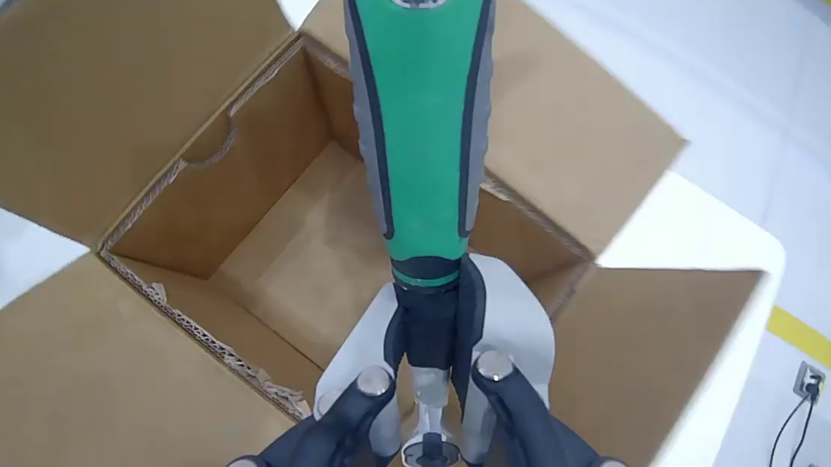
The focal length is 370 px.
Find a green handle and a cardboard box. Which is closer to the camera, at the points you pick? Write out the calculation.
Green handle: at (420, 60), depth ≈ 6.3 cm
Cardboard box: at (156, 115), depth ≈ 24.7 cm
Compare the depths: 6.3 < 24.7
Closer: green handle
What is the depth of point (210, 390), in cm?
24.0
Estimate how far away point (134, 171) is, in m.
0.252
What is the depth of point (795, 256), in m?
1.237
